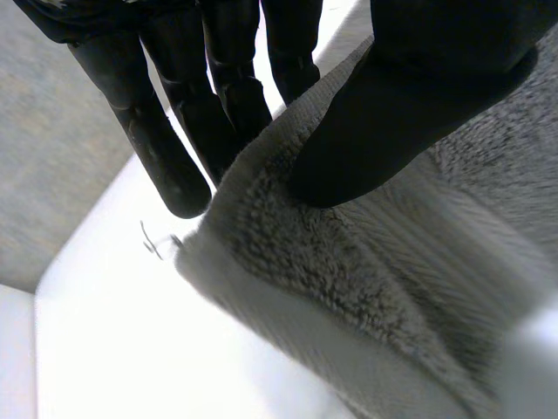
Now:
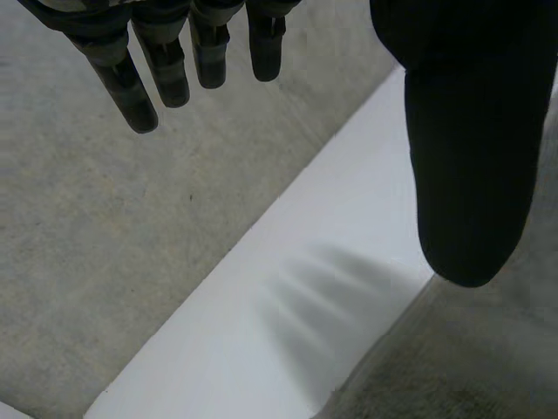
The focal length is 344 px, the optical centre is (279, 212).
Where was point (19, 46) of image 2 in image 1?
out of view
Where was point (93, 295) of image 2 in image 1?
[27, 185]
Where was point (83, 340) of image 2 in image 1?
[26, 222]
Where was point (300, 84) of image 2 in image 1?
out of view
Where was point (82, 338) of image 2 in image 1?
[24, 220]
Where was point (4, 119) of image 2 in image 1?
out of view
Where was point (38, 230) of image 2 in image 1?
out of view
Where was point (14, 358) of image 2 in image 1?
out of view
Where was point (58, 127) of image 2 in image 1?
out of view
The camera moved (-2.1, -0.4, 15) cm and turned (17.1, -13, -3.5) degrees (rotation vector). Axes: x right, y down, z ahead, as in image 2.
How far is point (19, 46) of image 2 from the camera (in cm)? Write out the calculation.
Match in image 1: out of view, so can't triangulate
Depth by eye ≈ 41.7 cm
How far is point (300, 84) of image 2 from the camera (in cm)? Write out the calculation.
Match in image 1: out of view, so can't triangulate
Depth by eye ≈ 55.0 cm
